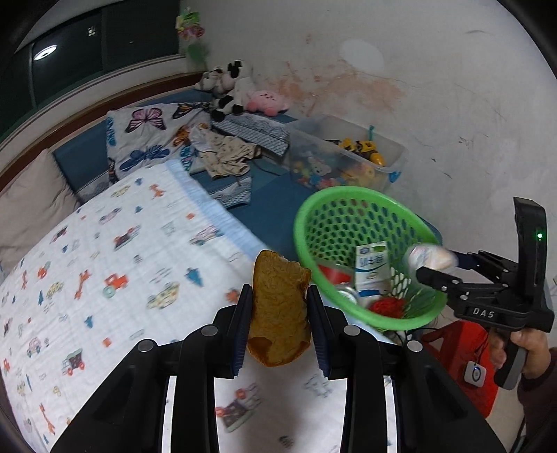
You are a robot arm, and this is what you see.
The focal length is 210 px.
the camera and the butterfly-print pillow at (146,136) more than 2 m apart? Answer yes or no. no
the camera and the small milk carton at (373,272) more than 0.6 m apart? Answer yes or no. no
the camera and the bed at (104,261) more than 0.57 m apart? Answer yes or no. no
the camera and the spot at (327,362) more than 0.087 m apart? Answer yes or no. no
